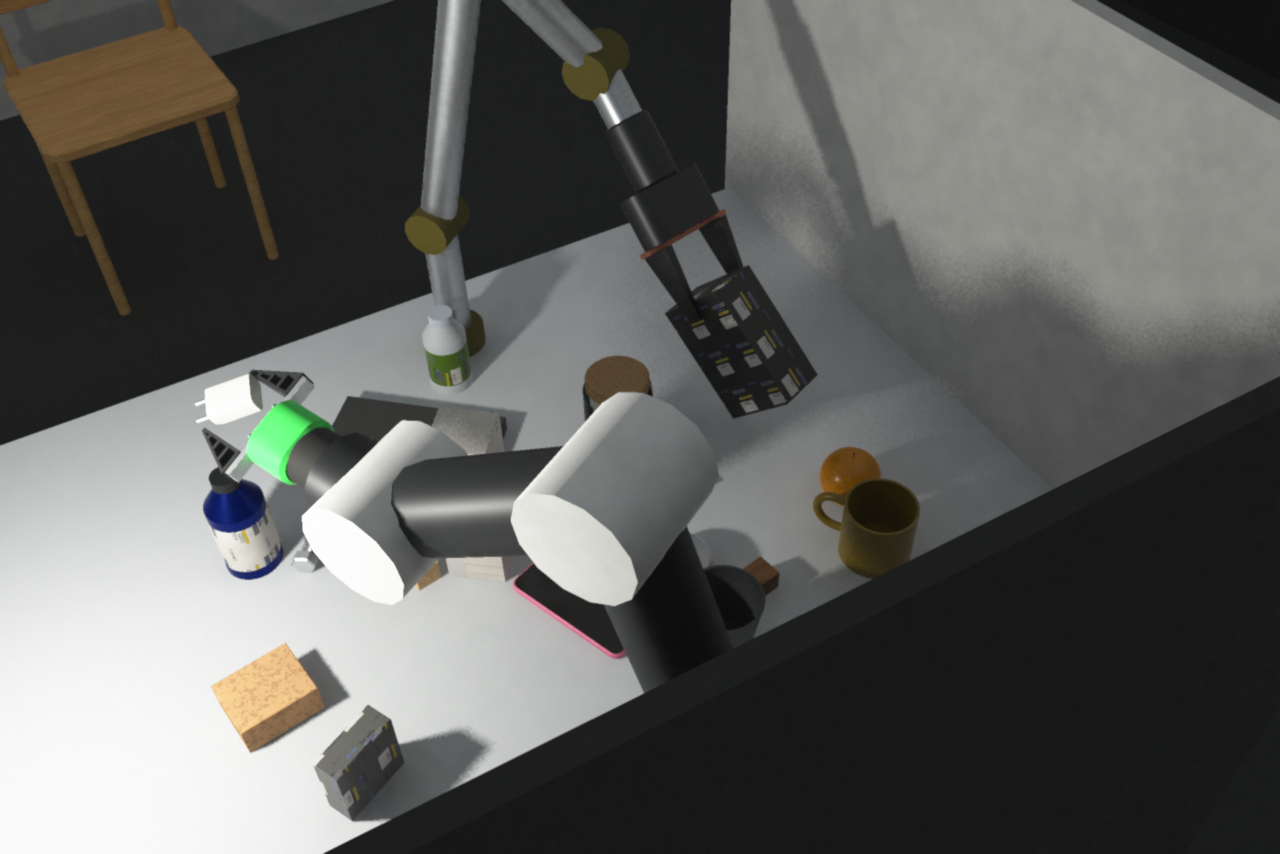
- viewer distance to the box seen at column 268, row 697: 1.24 m
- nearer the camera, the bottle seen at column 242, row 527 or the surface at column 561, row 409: The bottle seen at column 242, row 527
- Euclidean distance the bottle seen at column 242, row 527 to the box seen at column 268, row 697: 0.19 m
